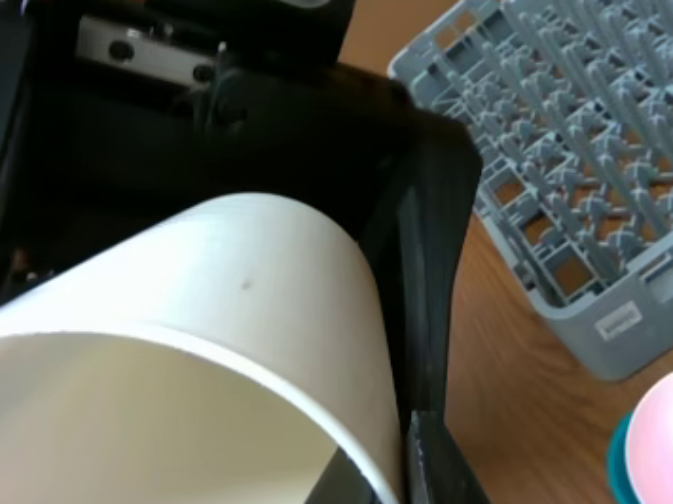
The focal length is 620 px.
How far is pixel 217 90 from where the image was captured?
0.14m

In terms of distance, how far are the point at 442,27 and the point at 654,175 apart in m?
0.37

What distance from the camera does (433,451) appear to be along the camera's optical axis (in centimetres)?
7.7

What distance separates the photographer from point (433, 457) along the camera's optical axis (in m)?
0.08

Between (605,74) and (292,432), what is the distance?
2.027ft

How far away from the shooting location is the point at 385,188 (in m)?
0.16

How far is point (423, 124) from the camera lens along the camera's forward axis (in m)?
0.15

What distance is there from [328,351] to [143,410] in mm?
66

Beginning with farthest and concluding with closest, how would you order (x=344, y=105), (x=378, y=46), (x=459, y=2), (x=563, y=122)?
1. (x=378, y=46)
2. (x=459, y=2)
3. (x=563, y=122)
4. (x=344, y=105)

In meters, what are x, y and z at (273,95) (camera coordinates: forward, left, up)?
(0.143, 0.014, 0.036)

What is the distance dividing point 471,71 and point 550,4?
0.13m

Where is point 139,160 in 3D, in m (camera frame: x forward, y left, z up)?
(0.148, 0.046, 0.022)

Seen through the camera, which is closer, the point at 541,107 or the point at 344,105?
the point at 344,105

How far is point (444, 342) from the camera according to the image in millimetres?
128

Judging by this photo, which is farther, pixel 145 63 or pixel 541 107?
pixel 541 107

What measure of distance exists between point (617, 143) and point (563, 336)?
23.2 centimetres

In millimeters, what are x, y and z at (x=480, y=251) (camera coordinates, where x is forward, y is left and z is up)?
(658, -157, 1)

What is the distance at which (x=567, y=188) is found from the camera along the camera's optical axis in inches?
23.48

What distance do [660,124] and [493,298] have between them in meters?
0.23

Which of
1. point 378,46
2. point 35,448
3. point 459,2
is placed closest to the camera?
point 35,448

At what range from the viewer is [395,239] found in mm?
150

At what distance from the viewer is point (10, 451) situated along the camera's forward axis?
0.12 m
